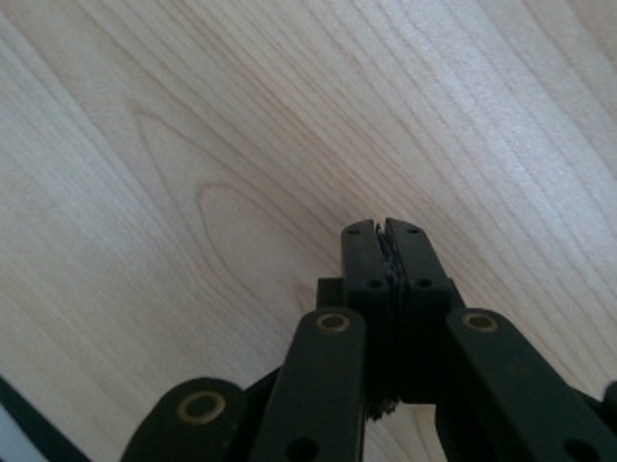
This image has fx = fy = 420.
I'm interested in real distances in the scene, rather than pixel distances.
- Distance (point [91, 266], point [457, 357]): 11.9 cm
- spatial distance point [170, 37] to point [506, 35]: 9.3 cm
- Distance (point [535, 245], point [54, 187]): 14.7 cm
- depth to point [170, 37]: 12.1 cm
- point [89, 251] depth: 13.8 cm
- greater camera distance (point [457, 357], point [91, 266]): point [91, 266]
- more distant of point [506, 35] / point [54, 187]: point [54, 187]
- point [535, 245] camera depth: 12.0 cm
